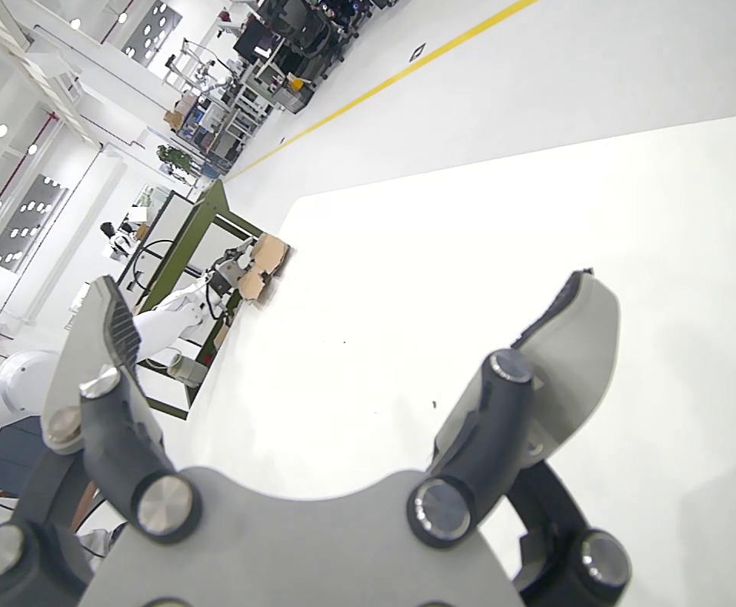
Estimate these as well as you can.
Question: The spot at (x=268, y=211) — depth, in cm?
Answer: 264.0

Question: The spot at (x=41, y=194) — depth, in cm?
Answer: 401.5

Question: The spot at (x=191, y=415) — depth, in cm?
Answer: 75.5

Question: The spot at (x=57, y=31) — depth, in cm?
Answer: 281.5

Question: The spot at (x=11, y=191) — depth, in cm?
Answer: 381.1

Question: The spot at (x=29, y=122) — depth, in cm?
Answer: 371.7

